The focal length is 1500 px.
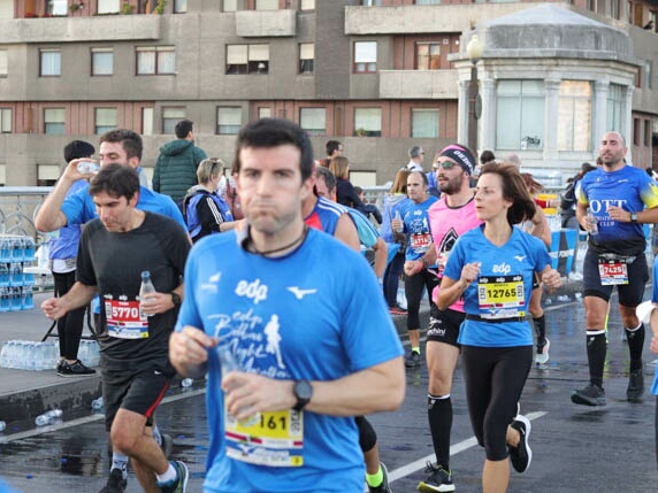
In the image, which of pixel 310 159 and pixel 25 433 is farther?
pixel 25 433

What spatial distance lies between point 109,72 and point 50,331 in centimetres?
5437

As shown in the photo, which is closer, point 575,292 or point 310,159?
point 310,159

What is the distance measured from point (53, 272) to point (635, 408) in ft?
16.8

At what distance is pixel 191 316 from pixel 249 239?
0.32 metres

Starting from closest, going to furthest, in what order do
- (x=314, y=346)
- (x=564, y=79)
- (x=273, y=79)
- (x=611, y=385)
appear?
1. (x=314, y=346)
2. (x=611, y=385)
3. (x=564, y=79)
4. (x=273, y=79)

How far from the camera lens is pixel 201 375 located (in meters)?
4.47

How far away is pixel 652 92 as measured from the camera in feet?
224

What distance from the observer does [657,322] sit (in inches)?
290

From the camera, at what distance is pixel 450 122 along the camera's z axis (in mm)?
60879

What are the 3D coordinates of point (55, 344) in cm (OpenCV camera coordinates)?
(-238, 85, 1296)

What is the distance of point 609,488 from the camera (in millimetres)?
9108

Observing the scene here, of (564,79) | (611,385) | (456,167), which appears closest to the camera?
(456,167)

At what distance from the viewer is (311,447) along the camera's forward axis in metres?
4.33

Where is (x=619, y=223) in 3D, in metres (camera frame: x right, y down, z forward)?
(2.58, -0.20, 13.44)

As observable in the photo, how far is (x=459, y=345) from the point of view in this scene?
8822mm

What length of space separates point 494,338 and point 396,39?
2138 inches

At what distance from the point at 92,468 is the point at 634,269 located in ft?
19.7

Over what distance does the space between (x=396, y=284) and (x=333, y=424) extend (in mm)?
13511

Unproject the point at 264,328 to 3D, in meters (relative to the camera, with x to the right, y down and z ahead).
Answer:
(-0.19, 0.23, 4.30)

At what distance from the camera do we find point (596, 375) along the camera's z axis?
12994 millimetres

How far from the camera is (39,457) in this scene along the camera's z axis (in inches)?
391
